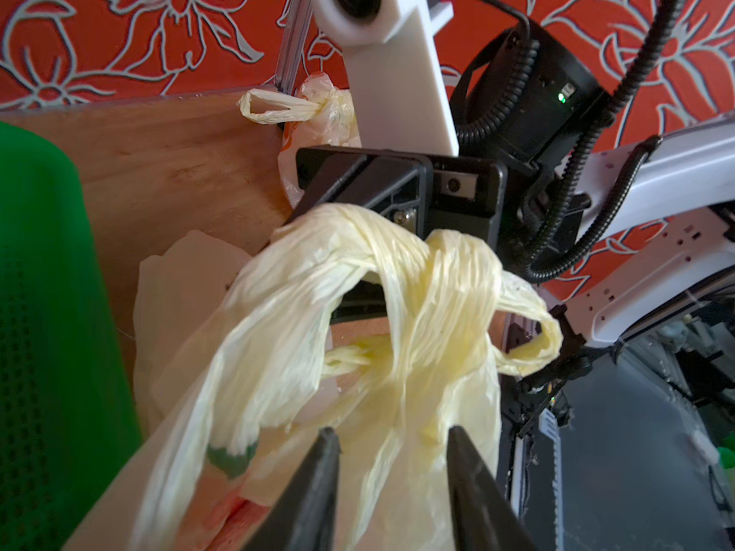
How distant is the surface at (607, 64) from the surface at (29, 373)? Answer in a sentence. Answer: The surface at (29, 373) and the surface at (607, 64) are 832 millimeters apart.
What's the depth of the surface at (25, 523) in this frame? Answer in a sentence. Answer: The surface at (25, 523) lies at roughly 227 millimeters from the camera.
what depth is the surface at (607, 64) at
Answer in a sentence. Answer: Looking through the camera, the surface at (607, 64) is about 495 millimeters away.
Can you tell if the surface at (424, 221) is more than 90 millimeters away from the camera? (yes/no) Answer: yes
How far is the surface at (725, 286) located from the surface at (25, 523)? Answer in a sentence. Answer: Measured point to point, the surface at (725, 286) and the surface at (25, 523) are 624 millimeters apart.
depth from camera for the surface at (725, 286)
Answer in a sentence. Answer: The surface at (725, 286) lies at roughly 298 millimeters from the camera.
What distance is the surface at (29, 373) from the camera at? Answer in a sentence. Answer: The photo places the surface at (29, 373) at a depth of 271 millimeters.
